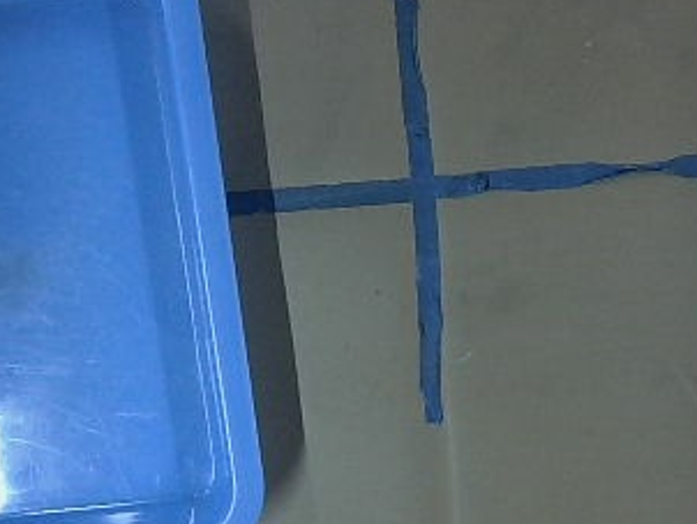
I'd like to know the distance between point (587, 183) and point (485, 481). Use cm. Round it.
14 centimeters or so.
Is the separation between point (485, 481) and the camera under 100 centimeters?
yes
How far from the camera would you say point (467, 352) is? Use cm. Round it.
The camera is 46 centimeters from point (467, 352).
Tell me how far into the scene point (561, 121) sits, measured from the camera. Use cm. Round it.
45 centimeters.
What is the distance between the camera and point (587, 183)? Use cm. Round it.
It's roughly 45 centimeters from the lens.
